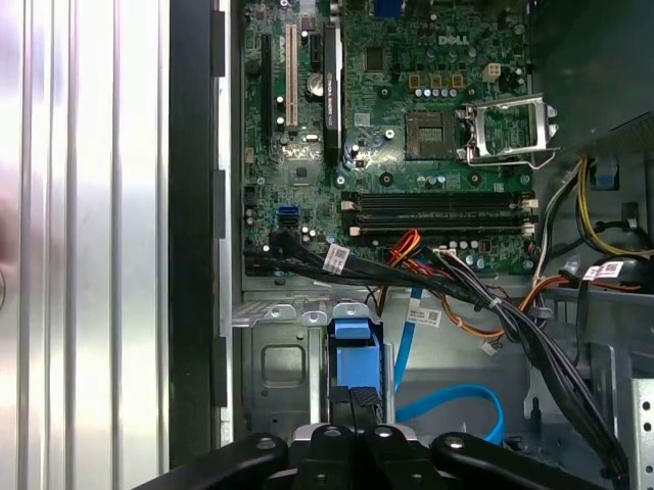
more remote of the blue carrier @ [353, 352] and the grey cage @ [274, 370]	grey cage
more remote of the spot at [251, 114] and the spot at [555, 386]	spot at [251, 114]
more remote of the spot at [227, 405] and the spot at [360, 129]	spot at [360, 129]
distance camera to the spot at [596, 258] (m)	0.345
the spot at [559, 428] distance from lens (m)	0.315
